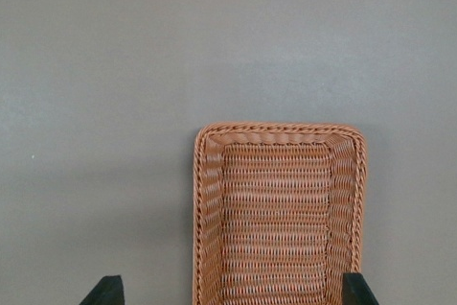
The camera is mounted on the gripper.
the basket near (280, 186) distance from viewpoint	0.575 meters
left/right shift for the basket	0.049 meters to the right
